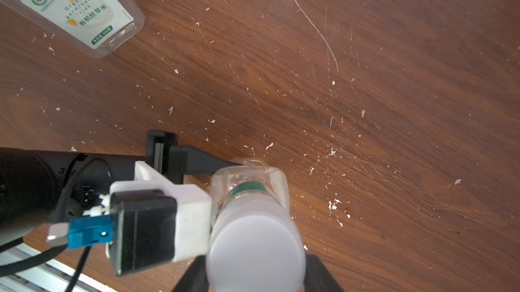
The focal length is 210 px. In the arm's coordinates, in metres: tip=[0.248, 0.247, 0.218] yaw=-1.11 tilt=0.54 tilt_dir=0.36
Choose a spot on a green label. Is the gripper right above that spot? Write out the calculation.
Green label: at (105, 32)
Going straight down, the gripper lands at: (248, 267)
Gap right in the image ≈ -0.161 m
Gap up in the image ≈ 0.185 m
Image right, in the arm's axes = (cos(yaw), sin(yaw)) = (cos(-1.11), sin(-1.11)) = (0.445, -0.896)
Image up, in the arm's axes = (-sin(yaw), cos(yaw)) = (0.896, 0.445)
Move = gap right × image right + gap up × image up = -0.161 × (0.445, -0.896) + 0.185 × (0.896, 0.445) = (0.094, 0.227) m
Target = tip + move = (0.248, 0.247) + (0.094, 0.227) = (0.342, 0.474) m
Length of the move = √(0.094² + 0.227²) = 0.246 m
Lined up (within 0.02 m)? 0.246 ≥ 0.02, so no
